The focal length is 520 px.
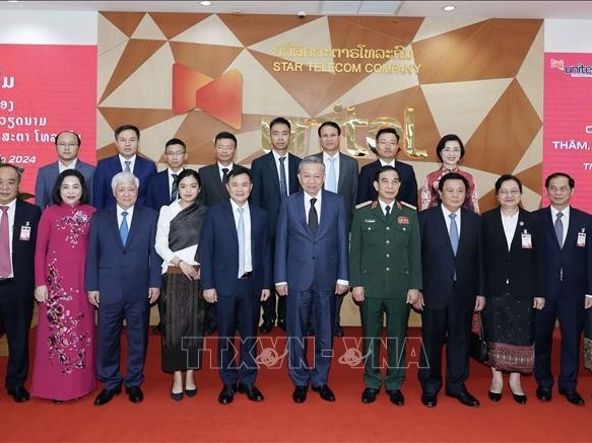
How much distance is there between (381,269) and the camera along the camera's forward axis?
343 centimetres

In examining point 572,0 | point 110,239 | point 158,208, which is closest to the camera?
point 110,239

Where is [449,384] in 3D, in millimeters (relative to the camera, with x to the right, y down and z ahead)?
(1066, 1137, 3571)

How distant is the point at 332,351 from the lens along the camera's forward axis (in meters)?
3.72

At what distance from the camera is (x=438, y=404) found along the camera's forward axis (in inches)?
136

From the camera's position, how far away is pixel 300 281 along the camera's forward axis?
3.46 meters

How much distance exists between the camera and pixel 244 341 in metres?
3.54

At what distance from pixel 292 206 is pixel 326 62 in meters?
3.12

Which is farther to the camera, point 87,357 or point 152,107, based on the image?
point 152,107

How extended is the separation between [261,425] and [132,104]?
425cm

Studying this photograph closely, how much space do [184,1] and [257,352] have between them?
3.93 meters

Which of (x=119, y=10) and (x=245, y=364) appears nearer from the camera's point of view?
(x=245, y=364)

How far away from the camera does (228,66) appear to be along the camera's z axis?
19.9 feet

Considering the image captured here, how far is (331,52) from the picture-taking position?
19.8ft

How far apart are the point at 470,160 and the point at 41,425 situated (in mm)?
5072

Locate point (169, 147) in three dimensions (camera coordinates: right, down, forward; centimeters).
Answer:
(-104, -61, 425)

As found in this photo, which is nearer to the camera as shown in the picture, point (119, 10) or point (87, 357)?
point (87, 357)

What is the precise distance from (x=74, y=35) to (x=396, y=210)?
15.1ft

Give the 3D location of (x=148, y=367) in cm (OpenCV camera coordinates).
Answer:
(-115, 114, 404)

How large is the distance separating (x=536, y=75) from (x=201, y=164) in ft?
13.4

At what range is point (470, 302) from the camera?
3.50 metres

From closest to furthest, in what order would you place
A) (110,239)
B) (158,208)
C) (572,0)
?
(110,239)
(158,208)
(572,0)

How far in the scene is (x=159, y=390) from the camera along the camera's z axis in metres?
3.72
